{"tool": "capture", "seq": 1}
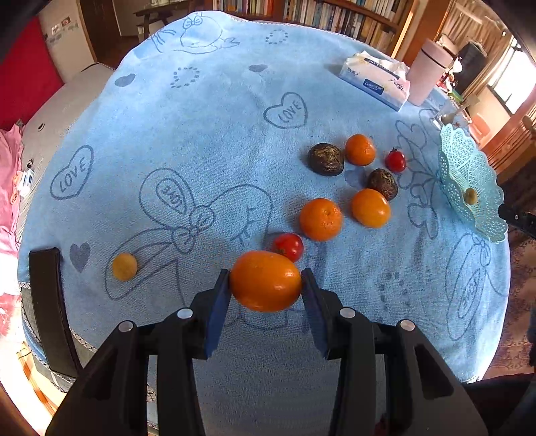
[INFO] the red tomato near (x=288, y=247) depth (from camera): 7 inches
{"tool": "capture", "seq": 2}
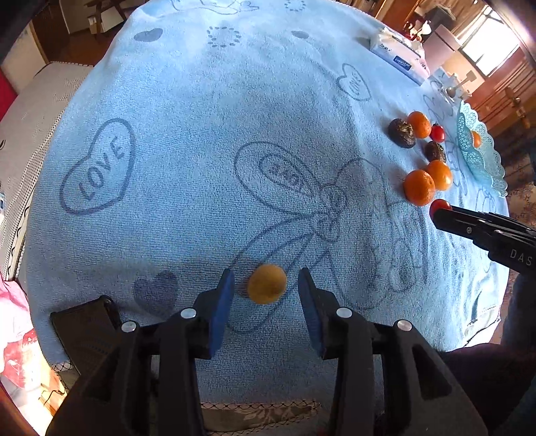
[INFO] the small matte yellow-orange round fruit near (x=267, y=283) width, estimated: 1 inch
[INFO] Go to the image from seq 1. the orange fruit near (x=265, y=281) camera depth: 4 inches
